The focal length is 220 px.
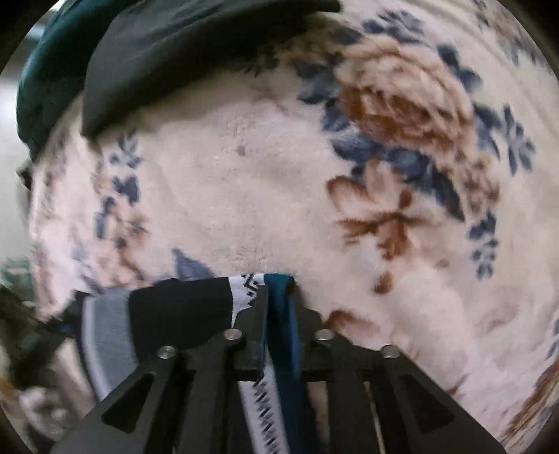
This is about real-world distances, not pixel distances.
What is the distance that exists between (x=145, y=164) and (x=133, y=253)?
0.08 metres

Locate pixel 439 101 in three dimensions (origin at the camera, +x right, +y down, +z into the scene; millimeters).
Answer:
(105, -91, 90)

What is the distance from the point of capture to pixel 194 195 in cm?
14.4

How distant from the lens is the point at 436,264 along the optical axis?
0.10m

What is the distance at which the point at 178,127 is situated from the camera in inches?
5.83

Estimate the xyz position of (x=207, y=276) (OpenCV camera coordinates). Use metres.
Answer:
(-0.051, 0.027, 0.142)

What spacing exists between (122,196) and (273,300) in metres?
0.18

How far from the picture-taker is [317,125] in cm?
11.9

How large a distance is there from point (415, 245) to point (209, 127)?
16.2 cm

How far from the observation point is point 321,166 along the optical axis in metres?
0.12

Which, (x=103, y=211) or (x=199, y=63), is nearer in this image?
(x=199, y=63)

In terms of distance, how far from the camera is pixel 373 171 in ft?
0.36

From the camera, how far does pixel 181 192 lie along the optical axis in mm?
147

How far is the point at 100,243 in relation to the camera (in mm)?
178

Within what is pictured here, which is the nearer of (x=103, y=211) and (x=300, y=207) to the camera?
(x=300, y=207)

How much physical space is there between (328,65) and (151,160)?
0.536ft
